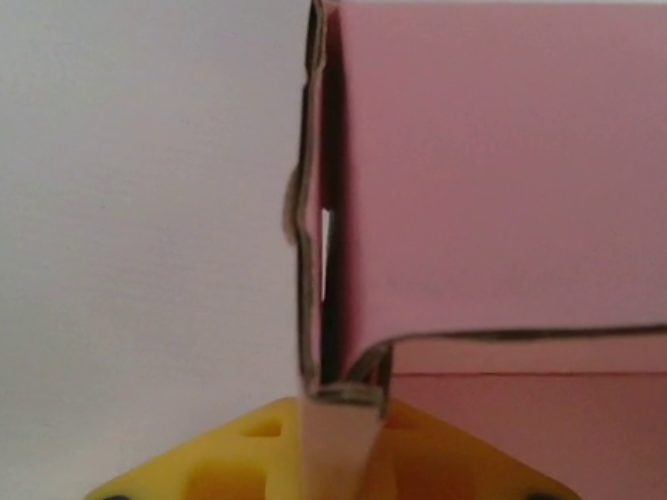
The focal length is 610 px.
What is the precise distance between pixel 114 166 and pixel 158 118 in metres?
0.023

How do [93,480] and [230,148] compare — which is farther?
[230,148]

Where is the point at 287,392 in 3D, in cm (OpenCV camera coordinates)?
(-1.4, 4.3, 18.7)

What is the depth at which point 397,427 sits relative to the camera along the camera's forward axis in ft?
0.271

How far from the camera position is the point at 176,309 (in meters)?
0.179

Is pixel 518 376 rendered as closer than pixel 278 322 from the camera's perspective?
Yes

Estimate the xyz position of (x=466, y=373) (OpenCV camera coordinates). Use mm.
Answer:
(32, 30, 150)

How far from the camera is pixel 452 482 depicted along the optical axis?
73mm

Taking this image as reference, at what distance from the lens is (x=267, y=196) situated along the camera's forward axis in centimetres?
20.3

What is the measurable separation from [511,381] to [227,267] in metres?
0.090

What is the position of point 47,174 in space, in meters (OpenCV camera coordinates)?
(-0.083, -0.022, 0.173)

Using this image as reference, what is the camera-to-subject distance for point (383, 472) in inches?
2.80

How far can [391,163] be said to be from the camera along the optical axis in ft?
0.219

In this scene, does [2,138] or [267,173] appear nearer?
[2,138]

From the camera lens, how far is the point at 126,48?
0.639 feet

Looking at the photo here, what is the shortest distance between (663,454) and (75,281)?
158mm

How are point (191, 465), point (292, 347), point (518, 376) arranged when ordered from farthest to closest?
point (292, 347) > point (518, 376) > point (191, 465)

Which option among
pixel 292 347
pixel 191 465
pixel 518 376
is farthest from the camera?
pixel 292 347

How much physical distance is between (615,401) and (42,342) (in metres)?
0.148

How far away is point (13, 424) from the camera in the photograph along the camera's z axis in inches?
6.05

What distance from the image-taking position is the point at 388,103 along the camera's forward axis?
0.235 feet

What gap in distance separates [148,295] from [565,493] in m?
0.135
